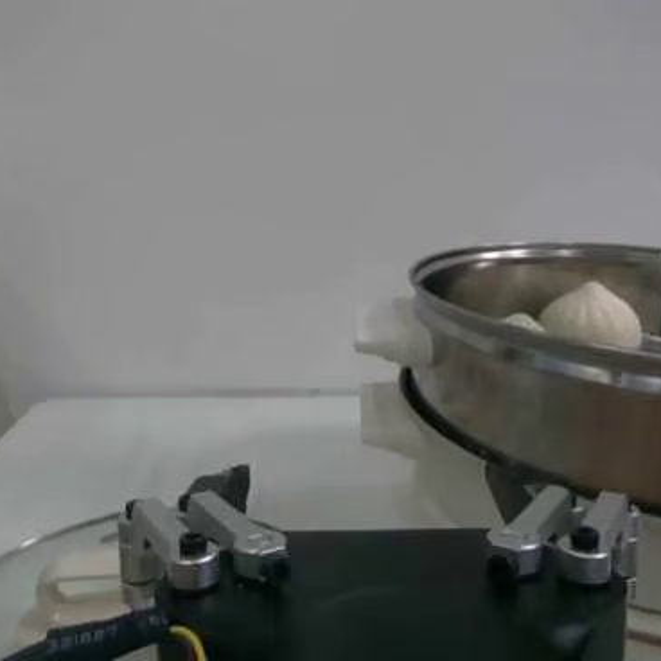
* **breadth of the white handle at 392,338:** 4.1 cm
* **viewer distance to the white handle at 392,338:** 34.1 cm
